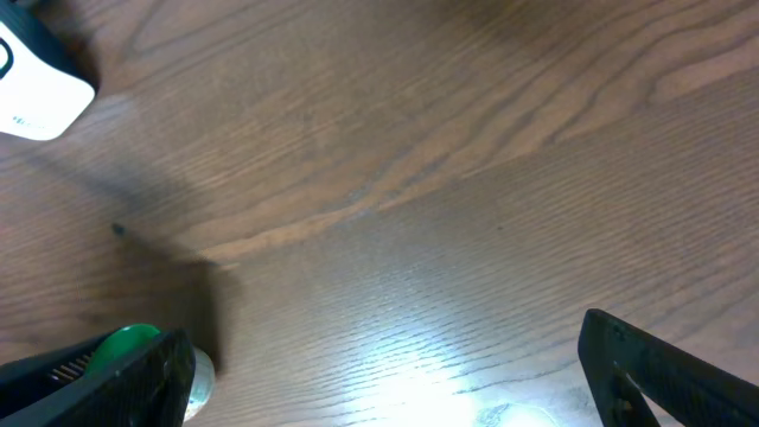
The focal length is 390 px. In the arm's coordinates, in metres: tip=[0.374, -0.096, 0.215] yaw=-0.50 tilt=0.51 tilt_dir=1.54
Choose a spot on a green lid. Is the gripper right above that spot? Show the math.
Green lid: at (127, 337)
Spot straight below the gripper: (444, 262)
Offset right in the picture ≈ -0.249 m
Offset up in the picture ≈ -0.064 m
Picture right, in the arm's axes = (cos(yaw), sin(yaw)) = (cos(-0.50), sin(-0.50)) = (0.878, -0.479)
Picture up, in the arm's axes = (-sin(yaw), cos(yaw)) = (0.479, 0.878)
Move = offset right · picture right + offset up · picture up = -0.249 · (0.878, -0.479) + (-0.064) · (0.479, 0.878) = (-0.249, 0.063) m
Target = tip + move = (0.374, -0.096) + (-0.249, 0.063) = (0.125, -0.033) m
Length of the move = √((-0.249)² + 0.063²) = 0.257 m
Lined up (within 0.02 m)? 0.257 ≥ 0.02, so no
